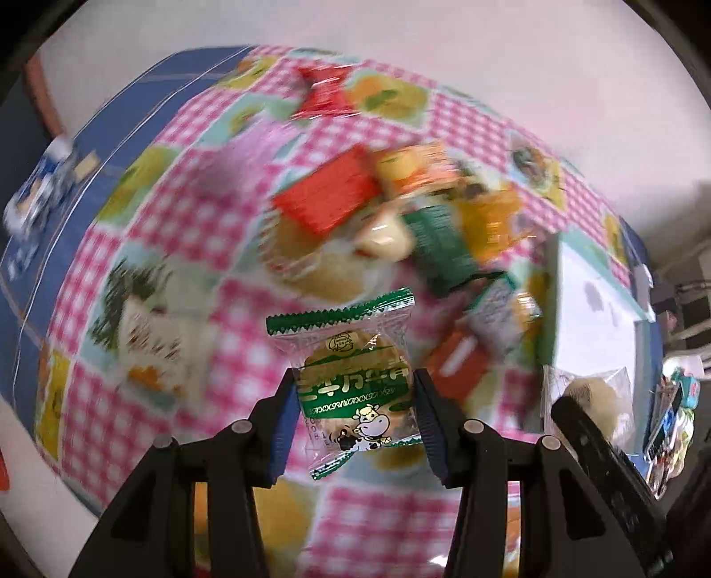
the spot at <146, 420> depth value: 6.0 in
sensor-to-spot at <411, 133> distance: 11.0 in
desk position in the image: <187, 214>
